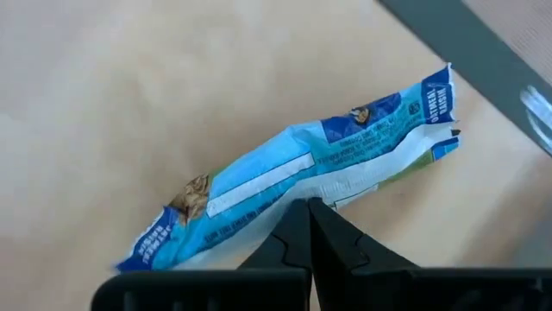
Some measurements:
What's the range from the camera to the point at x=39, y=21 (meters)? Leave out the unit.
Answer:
0.105
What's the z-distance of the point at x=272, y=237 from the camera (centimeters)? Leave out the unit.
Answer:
7.3
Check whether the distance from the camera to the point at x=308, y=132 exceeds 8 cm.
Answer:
Yes.
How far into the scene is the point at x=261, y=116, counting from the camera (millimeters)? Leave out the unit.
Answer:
122
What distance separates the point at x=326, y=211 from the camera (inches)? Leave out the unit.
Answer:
3.6
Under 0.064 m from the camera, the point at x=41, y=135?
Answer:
No.
